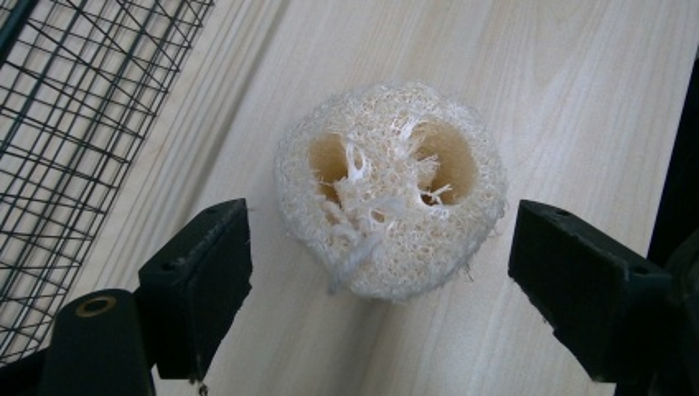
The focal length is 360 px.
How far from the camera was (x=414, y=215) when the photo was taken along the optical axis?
0.09 metres

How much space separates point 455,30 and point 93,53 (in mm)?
190

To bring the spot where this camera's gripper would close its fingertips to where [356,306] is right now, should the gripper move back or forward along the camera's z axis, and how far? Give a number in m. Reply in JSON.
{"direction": "forward", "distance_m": 0.051}

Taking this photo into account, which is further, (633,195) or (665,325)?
(633,195)

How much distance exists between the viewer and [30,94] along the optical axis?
0.579ft

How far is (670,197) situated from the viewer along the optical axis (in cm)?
19.0

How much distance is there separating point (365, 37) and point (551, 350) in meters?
0.18

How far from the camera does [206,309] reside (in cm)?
7.2

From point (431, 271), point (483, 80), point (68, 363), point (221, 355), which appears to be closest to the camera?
point (68, 363)

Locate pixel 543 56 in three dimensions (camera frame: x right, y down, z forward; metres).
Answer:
(0.100, -0.073, 0.183)

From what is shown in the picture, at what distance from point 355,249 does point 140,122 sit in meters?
0.15

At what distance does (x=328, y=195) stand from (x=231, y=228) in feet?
0.08

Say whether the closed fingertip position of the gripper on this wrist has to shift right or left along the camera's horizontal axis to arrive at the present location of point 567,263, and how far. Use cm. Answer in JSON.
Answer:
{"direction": "right", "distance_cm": 3.8}

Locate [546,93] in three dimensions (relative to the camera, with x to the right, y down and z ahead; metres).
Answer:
(0.100, -0.053, 0.180)

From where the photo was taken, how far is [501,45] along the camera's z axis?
0.606 ft

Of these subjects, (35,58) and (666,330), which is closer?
(666,330)

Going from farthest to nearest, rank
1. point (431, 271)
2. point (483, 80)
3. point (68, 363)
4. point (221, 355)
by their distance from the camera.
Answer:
1. point (483, 80)
2. point (221, 355)
3. point (431, 271)
4. point (68, 363)

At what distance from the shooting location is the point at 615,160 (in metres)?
0.17

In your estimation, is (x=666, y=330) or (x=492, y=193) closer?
(x=666, y=330)

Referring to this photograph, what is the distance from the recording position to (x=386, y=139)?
9.8 centimetres

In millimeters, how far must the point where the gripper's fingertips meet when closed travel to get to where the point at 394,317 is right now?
69

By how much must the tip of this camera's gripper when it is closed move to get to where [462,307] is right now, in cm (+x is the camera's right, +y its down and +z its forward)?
(4.2, 4.3, 5.0)

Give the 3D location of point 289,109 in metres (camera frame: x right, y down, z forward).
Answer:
(-0.031, -0.045, 0.181)

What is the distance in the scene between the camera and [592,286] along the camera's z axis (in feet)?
0.23

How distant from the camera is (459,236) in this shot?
0.286ft

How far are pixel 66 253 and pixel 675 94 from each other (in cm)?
30.9

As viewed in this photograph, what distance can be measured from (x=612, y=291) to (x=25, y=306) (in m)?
0.23
